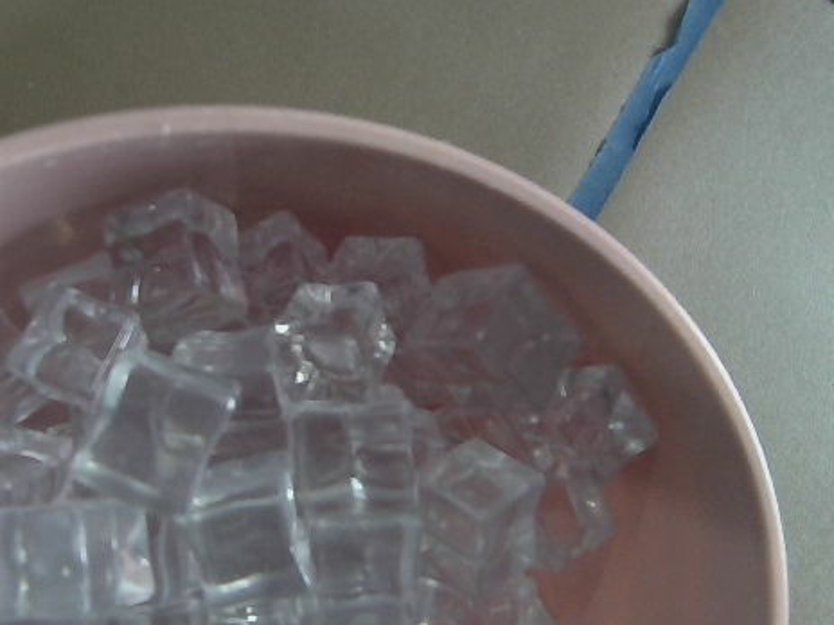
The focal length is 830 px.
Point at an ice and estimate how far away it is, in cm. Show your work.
Position in the image: (62, 561)
Opposite edges: (65, 504), (68, 620)
Span in pixels = sqrt((68 - 65)^2 + (620 - 504)^2) = 116 px
True span: about 2.0 cm
Distance from the camera = focal length * true span / span in pixels = 830 * 2.0 / 116 = 14.3 cm
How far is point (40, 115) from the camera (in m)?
0.20
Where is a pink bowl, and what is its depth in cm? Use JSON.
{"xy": [673, 615], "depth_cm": 17.4}
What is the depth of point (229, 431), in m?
0.16
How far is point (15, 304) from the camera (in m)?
0.17
